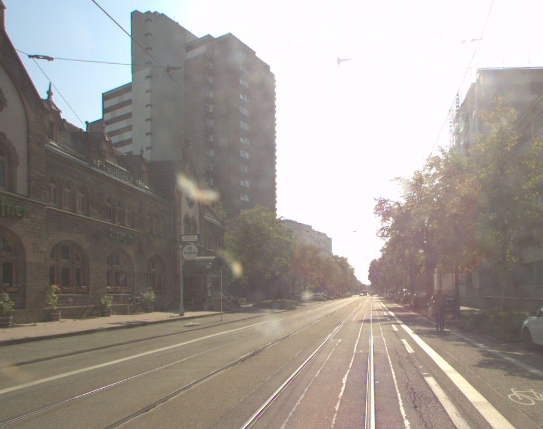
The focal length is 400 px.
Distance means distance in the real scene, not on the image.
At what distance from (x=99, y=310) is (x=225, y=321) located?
6.54 m

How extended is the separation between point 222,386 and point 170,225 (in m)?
27.2

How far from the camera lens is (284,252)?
4196 centimetres

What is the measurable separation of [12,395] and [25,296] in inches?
552

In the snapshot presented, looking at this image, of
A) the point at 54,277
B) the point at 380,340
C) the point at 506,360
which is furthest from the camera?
the point at 54,277

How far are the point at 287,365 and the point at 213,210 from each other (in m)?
37.1

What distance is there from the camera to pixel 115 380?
25.6 ft

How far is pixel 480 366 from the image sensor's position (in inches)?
268

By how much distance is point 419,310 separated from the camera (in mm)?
30250

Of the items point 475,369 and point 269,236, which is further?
point 269,236

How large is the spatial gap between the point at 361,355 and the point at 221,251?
112 ft

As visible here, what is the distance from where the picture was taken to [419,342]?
1076 centimetres

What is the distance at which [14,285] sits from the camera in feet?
64.1

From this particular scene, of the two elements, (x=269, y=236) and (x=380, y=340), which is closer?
(x=380, y=340)

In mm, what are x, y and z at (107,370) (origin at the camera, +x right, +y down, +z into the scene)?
(-3232, 3198, 8760)

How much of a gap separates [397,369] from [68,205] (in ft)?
69.0

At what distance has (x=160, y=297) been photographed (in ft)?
100

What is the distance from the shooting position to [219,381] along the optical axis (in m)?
6.89

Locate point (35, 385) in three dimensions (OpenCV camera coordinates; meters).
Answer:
(-3.96, 2.99, 7.69)

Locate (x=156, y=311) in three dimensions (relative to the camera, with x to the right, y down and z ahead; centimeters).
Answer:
(-759, 675, 2946)

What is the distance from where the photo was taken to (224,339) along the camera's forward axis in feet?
45.5

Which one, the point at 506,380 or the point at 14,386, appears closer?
the point at 506,380

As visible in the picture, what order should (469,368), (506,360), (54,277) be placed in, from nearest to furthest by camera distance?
1. (469,368)
2. (506,360)
3. (54,277)
